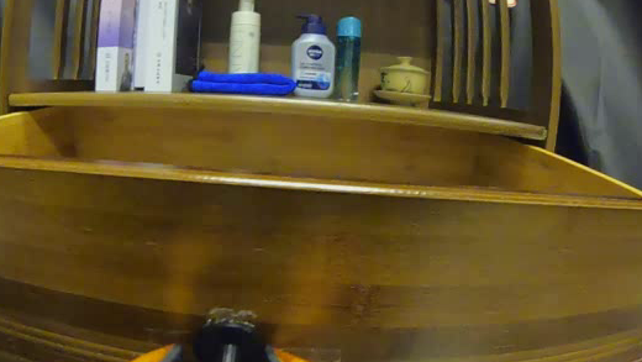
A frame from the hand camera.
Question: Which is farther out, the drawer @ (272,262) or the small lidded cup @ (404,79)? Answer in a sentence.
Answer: Of the drawer @ (272,262) and the small lidded cup @ (404,79), the camera is farther from the small lidded cup.

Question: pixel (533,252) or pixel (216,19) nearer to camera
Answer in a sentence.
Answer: For pixel (533,252) versus pixel (216,19), closer to the camera is pixel (533,252).

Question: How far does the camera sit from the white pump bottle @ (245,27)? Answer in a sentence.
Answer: The distance from the camera to the white pump bottle @ (245,27) is 21.0 inches.

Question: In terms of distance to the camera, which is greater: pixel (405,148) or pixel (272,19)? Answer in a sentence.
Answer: Depth comparison of pixel (405,148) and pixel (272,19): the farther is pixel (272,19).

